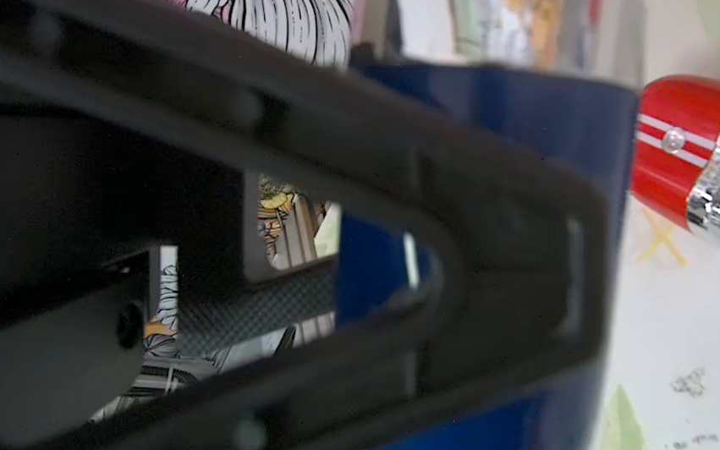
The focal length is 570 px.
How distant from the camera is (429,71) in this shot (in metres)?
0.063

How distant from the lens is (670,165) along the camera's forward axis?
210mm

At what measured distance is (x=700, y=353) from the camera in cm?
22.0

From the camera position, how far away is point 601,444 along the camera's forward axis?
257 mm
